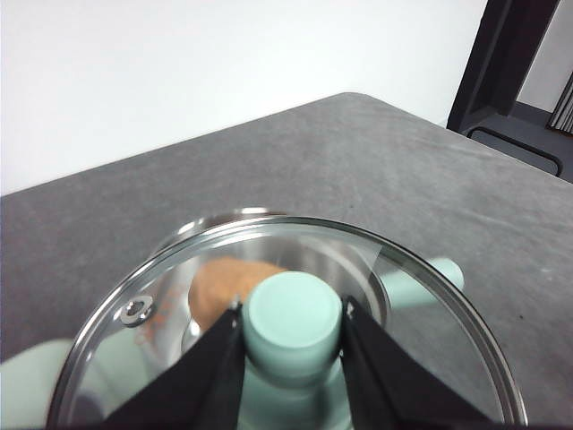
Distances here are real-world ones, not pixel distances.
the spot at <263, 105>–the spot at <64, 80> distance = 13.6 in
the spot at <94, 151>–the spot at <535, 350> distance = 23.4 in
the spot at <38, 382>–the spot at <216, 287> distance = 6.0 in
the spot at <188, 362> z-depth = 3.4 in
